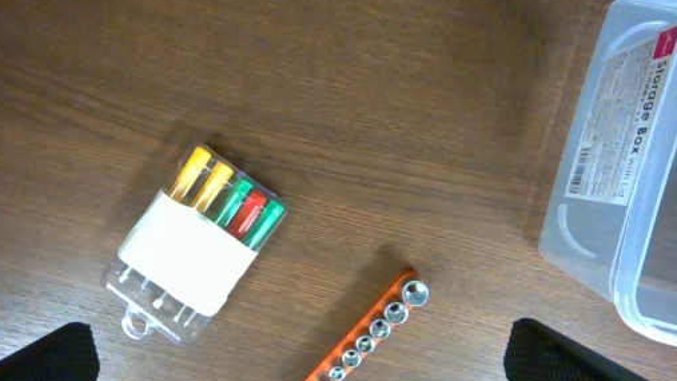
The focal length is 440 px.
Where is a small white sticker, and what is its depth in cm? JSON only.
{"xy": [633, 75], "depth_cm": 20.3}
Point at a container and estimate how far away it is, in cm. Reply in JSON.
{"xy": [637, 223], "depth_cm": 17.2}
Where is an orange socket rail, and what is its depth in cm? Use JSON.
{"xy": [390, 297], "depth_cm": 26.8}
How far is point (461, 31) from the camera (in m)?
0.26
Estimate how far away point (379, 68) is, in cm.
26.9
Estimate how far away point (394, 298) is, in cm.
26.7
